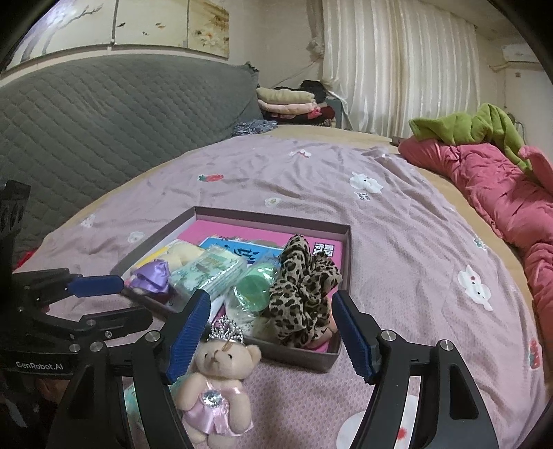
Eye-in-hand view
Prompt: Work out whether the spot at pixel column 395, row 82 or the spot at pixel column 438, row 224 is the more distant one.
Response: spot at pixel column 395, row 82

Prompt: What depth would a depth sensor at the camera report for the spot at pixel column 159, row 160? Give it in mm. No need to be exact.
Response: 792

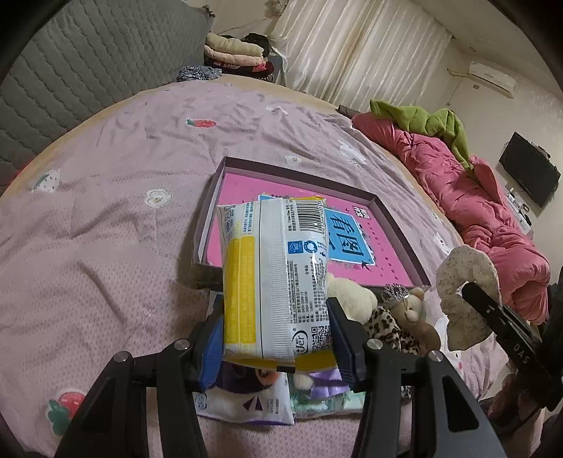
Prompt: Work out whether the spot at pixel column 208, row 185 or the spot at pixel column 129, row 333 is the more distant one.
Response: spot at pixel column 208, row 185

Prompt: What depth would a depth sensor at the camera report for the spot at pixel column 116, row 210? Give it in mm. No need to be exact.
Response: 203

